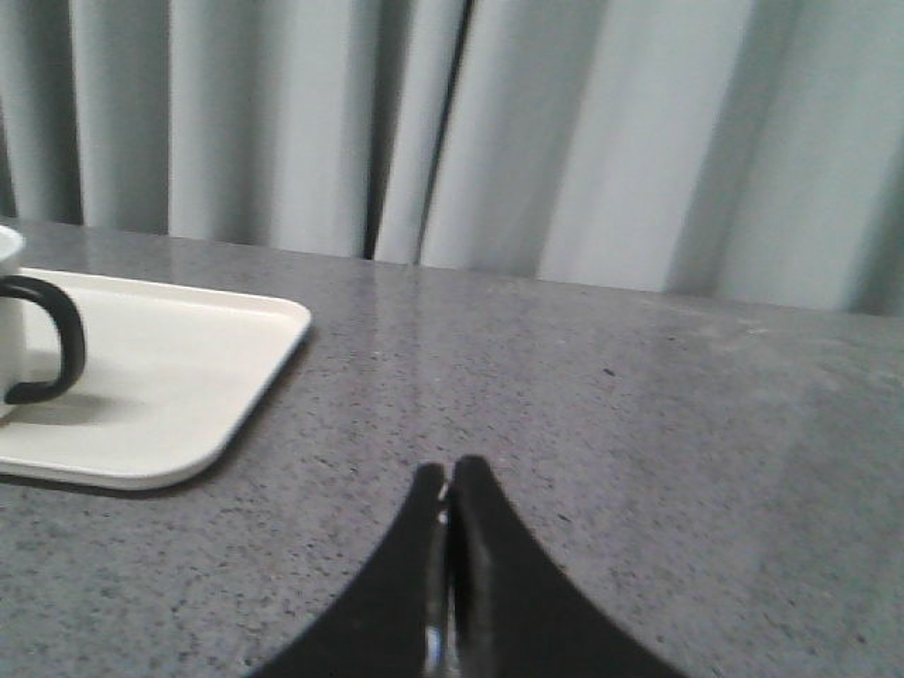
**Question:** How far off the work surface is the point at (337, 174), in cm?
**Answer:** 7.7cm.

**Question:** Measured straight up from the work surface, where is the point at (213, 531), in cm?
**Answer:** 0.0cm.

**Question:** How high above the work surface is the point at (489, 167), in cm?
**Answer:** 9.8cm.

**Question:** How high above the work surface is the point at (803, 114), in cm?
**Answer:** 16.9cm.

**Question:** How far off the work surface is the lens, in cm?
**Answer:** 20.1cm.

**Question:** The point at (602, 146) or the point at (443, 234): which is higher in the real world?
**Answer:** The point at (602, 146).

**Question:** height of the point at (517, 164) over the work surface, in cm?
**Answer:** 10.2cm.

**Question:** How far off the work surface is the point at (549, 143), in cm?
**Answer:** 12.3cm.

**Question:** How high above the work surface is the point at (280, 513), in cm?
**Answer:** 0.0cm.

